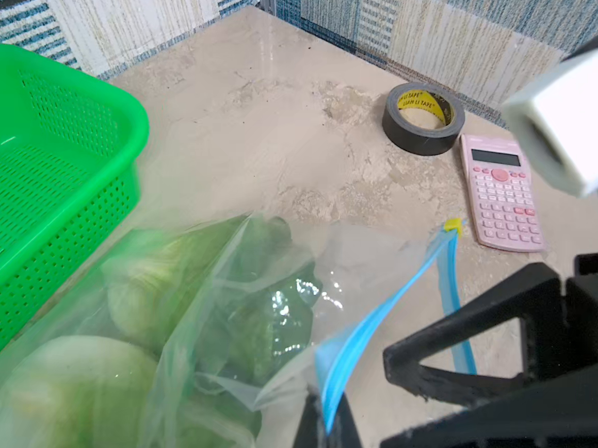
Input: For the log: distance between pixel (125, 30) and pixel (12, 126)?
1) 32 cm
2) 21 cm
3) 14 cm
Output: 2) 21 cm
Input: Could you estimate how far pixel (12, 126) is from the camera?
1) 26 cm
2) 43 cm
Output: 2) 43 cm
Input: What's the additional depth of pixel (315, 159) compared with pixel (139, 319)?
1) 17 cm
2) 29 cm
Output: 1) 17 cm
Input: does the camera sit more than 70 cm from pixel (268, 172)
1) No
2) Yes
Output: 1) No
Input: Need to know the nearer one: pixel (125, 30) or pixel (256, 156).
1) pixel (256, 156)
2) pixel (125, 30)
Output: 1) pixel (256, 156)
